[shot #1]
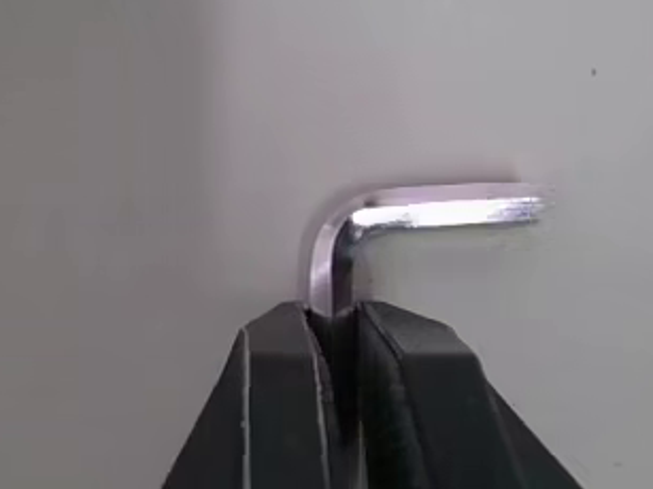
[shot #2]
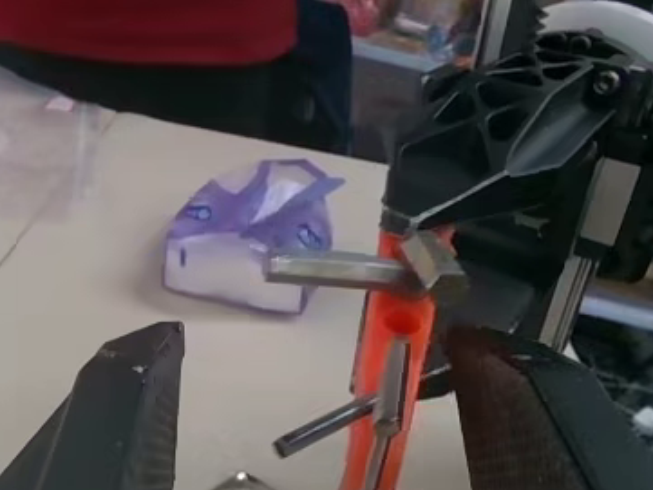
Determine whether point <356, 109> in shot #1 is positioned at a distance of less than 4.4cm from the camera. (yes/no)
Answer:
no
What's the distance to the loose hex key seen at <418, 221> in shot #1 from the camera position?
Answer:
10.3cm
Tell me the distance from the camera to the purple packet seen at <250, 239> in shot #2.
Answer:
41.5cm
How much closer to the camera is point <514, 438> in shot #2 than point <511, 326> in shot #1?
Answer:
2.6cm
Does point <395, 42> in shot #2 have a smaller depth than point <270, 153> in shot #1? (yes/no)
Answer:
no
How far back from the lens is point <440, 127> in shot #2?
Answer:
12.5cm
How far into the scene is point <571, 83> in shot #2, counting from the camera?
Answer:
14.3cm
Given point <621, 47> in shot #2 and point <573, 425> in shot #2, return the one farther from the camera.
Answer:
point <621, 47> in shot #2
